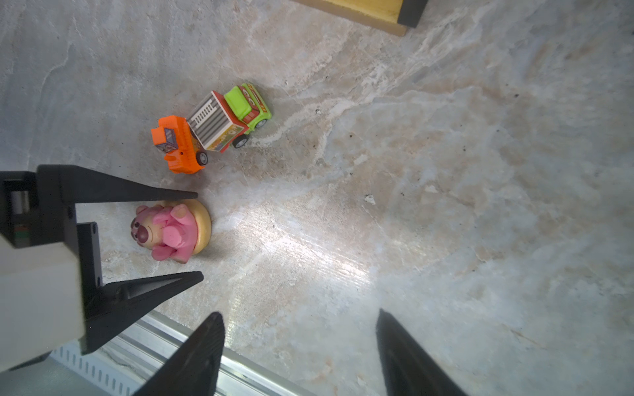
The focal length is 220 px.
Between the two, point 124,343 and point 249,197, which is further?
point 124,343

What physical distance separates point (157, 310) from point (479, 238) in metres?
0.309

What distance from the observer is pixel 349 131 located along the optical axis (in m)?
0.168

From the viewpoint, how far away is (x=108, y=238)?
244mm

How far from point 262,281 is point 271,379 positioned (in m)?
0.097

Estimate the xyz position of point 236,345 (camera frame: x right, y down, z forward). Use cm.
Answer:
(-6.4, 13.9, 22.3)

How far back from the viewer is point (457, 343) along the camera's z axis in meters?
0.172

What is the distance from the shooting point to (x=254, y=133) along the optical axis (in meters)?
0.186

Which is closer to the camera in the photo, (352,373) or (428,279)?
(428,279)

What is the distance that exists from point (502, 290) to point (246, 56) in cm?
25.4

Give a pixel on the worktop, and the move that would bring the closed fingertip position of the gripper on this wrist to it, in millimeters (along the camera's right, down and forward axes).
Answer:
(411, 205), offset (84, -45, 71)

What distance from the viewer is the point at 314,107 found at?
17.2 cm

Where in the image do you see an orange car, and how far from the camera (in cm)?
(178, 144), 17.9 cm

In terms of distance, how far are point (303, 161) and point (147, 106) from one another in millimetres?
157

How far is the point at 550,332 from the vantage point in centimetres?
15.6

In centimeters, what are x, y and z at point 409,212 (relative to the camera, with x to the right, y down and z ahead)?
(8.2, 1.0, 16.6)

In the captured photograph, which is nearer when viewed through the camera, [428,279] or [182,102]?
[428,279]

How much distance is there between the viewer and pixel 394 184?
0.545ft

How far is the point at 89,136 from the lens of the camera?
23.0cm

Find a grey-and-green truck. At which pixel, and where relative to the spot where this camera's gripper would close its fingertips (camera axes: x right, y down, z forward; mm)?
[226,118], offset (-49, -101, 56)
